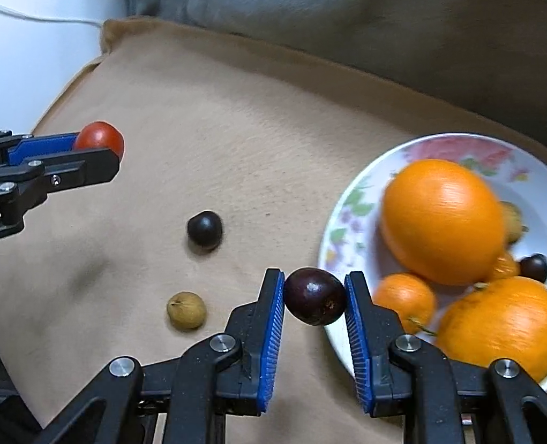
Prompt: What depth does the camera see point column 75, row 243 at?
[A] 17.7 centimeters
[B] 27.9 centimeters
Response: B

Prompt: What is the depth value of the plum located at column 315, row 296?
[A] 23.5 centimeters
[B] 11.1 centimeters
[C] 5.3 centimeters
Response: B

Prompt: Tell me how far into the scene point column 457, row 63 sits, measured from the camera.
[A] 8.7 centimeters
[B] 4.4 centimeters
[C] 17.0 centimeters
[D] 33.3 centimeters
Response: C

Prompt: What is the distance between the camera and point column 464, row 391?
[A] 1.3 centimeters
[B] 6.3 centimeters
[C] 2.9 centimeters
Response: B

Prompt: How far do you reckon point column 457, row 63 is from point column 464, row 391?
[A] 36.8 centimeters
[B] 69.9 centimeters
[C] 19.3 centimeters
Response: C

Prompt: the depth at point column 339, row 20?
[A] 28.2 centimeters
[B] 13.2 centimeters
[C] 19.3 centimeters
Response: C

